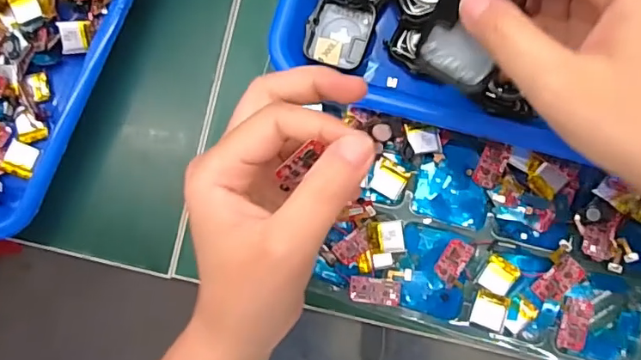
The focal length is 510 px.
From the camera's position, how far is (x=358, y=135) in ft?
0.64

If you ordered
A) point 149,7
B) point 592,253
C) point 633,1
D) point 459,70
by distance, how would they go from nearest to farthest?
point 633,1 < point 459,70 < point 592,253 < point 149,7

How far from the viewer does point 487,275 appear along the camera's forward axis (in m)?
0.30

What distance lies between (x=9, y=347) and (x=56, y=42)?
131.5 centimetres

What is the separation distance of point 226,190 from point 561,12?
6.54 inches

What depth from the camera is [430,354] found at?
425 mm

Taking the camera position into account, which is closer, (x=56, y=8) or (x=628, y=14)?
(x=628, y=14)

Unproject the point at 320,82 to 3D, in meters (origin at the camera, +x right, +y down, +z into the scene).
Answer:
(0.000, -0.041, 0.217)

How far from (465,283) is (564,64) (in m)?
0.16

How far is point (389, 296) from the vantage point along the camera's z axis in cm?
29.8

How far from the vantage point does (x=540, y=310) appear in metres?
0.30

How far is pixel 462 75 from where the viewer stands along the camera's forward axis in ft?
0.76

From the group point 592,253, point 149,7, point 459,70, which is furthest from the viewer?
point 149,7

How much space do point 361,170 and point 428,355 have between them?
0.29 meters

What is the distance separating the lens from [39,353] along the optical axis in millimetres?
1422

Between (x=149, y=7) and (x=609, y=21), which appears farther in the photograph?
(x=149, y=7)

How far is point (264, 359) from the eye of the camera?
0.26m

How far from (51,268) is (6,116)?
114.5 centimetres

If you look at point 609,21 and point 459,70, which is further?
point 459,70

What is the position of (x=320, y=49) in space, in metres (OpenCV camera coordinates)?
(0.000, -0.078, 0.305)

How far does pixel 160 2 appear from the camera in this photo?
0.34 m

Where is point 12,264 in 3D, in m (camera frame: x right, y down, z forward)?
(-0.737, 0.201, 1.225)

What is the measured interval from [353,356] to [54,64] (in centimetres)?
35.5
